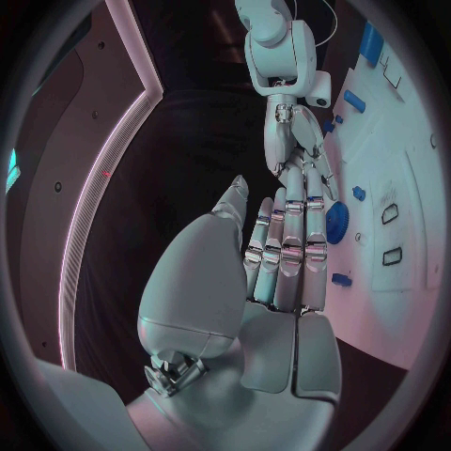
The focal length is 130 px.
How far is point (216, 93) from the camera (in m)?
0.821
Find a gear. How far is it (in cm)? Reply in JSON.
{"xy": [337, 223], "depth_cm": 16.2}
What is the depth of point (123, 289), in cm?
63.4
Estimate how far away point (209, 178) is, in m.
0.690
